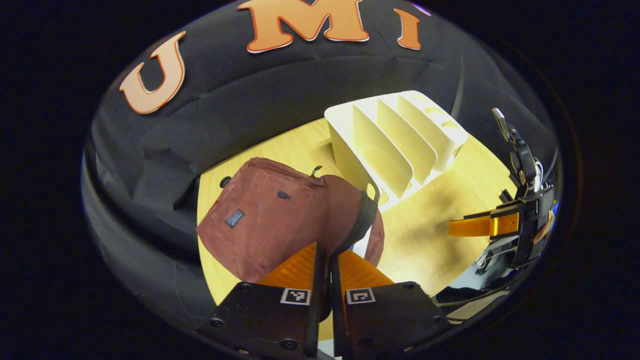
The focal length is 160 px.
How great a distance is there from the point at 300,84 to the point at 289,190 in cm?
37.1

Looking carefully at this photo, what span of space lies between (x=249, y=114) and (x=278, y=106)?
9.7 centimetres

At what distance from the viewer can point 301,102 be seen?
0.466 metres

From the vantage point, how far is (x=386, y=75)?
0.456 meters

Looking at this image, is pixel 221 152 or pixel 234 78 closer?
pixel 234 78

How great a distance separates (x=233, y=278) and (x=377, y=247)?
365mm

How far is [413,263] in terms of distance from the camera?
248 millimetres

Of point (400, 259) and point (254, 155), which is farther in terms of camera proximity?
point (254, 155)

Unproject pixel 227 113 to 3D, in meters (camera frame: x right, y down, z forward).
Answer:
(-0.275, -0.234, 0.382)

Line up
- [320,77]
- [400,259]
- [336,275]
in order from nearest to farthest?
[336,275] → [400,259] → [320,77]

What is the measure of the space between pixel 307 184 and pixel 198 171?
1.659 ft

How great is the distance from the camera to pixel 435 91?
597mm

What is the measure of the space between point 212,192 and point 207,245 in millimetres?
300

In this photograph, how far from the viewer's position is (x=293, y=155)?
0.472m

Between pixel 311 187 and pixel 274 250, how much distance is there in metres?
0.145

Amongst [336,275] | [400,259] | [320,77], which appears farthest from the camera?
[320,77]

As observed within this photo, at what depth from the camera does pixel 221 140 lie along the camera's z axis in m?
0.452

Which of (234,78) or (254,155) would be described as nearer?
(234,78)

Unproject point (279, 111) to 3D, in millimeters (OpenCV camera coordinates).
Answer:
(-130, -264, 463)

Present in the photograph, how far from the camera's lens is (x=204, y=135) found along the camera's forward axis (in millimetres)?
399

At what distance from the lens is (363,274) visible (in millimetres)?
84

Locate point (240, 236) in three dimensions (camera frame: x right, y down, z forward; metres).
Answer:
(-0.139, 0.109, 0.244)

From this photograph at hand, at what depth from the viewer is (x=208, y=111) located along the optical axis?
0.340m
